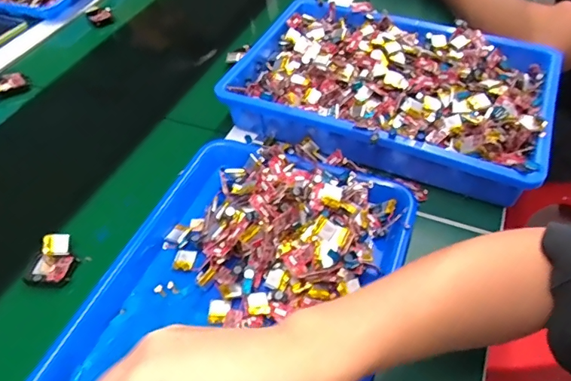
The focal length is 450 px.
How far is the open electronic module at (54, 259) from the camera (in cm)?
44.2
